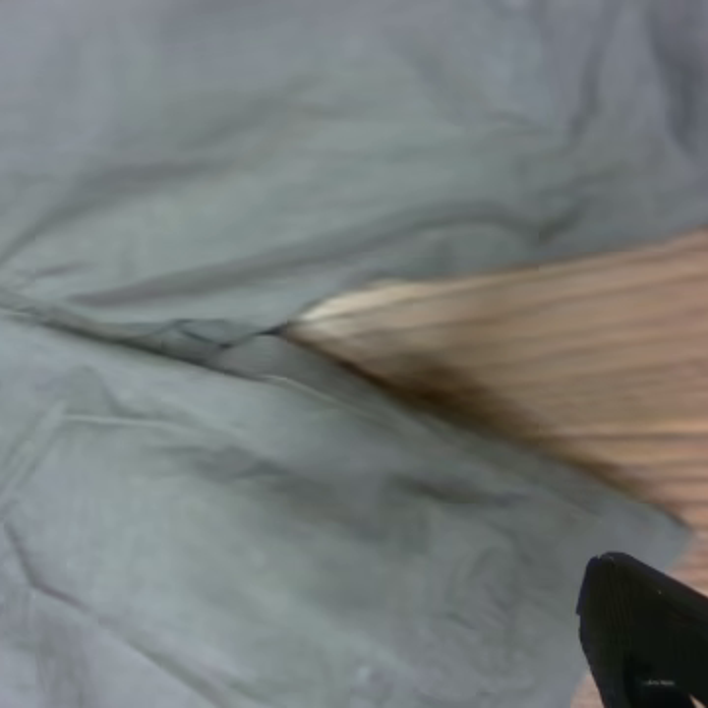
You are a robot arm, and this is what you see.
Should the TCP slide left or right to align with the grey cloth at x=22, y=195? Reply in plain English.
Left for the grey cloth at x=22, y=195.
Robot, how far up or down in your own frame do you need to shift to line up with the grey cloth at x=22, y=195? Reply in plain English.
Moving 1.7 centimetres up aligns it.
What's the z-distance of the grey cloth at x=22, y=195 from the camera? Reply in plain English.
Somewhere near 28.4 centimetres.
